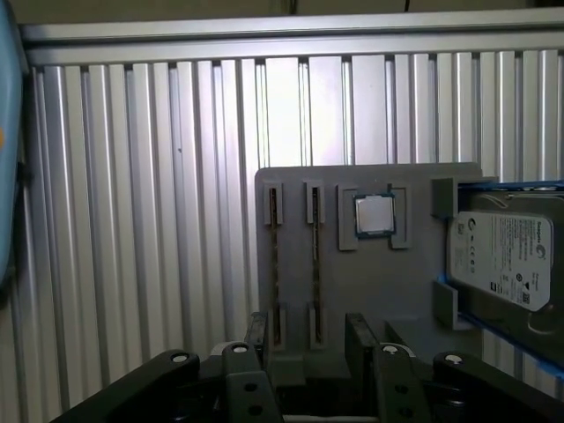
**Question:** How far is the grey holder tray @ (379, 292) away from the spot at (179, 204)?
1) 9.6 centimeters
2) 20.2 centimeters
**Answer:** 2) 20.2 centimeters

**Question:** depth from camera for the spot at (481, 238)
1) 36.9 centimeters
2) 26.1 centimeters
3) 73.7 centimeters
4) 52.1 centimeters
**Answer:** 2) 26.1 centimeters

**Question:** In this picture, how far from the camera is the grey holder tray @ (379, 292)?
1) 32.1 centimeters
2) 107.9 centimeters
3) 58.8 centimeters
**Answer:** 1) 32.1 centimeters

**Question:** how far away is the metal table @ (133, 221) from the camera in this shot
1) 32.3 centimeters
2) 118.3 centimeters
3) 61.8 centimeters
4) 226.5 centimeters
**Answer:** 1) 32.3 centimeters

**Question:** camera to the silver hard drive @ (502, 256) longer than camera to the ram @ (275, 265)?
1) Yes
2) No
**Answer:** 2) No

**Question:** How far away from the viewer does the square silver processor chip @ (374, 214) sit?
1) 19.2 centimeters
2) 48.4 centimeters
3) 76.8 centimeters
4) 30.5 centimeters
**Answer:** 4) 30.5 centimeters

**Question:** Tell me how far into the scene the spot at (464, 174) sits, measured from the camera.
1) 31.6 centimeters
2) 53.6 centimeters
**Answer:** 1) 31.6 centimeters

